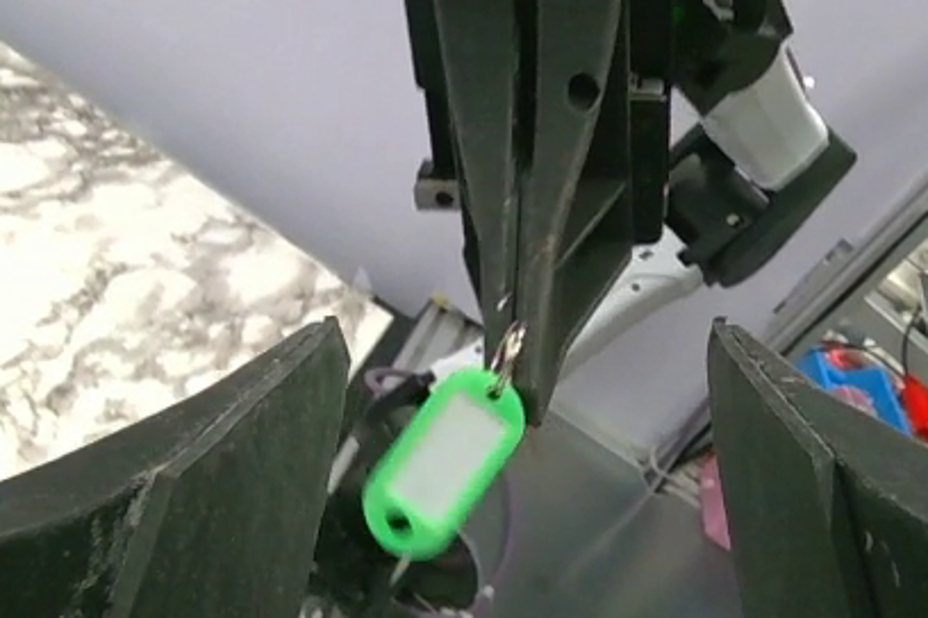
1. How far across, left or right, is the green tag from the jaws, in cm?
1.5 left
